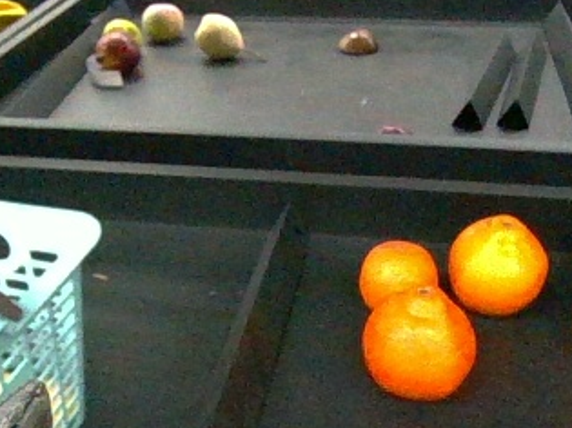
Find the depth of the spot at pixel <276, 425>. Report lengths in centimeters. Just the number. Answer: 61
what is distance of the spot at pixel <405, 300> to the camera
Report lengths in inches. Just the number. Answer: 25
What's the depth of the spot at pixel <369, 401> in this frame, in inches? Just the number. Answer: 25
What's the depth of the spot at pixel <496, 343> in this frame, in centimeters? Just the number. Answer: 68
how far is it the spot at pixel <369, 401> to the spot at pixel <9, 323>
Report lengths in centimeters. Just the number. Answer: 32
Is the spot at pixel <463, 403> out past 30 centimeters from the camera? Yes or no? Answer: yes
